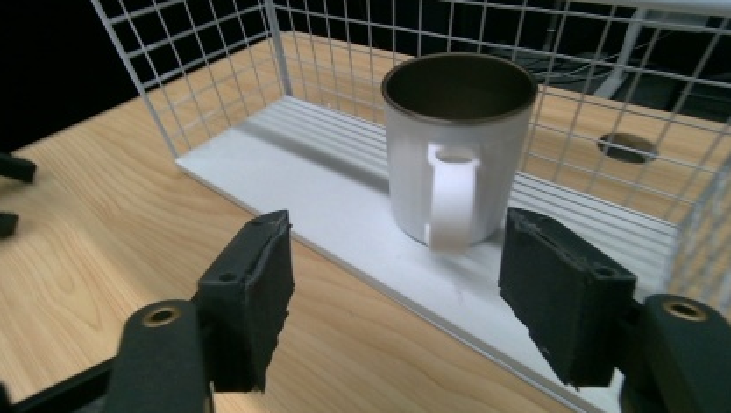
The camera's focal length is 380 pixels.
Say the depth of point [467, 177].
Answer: 17.4 cm
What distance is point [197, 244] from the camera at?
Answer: 30.5 cm
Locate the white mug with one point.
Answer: [456, 151]
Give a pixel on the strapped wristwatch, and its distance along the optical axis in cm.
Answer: This image doesn't seem to have a strapped wristwatch in it.
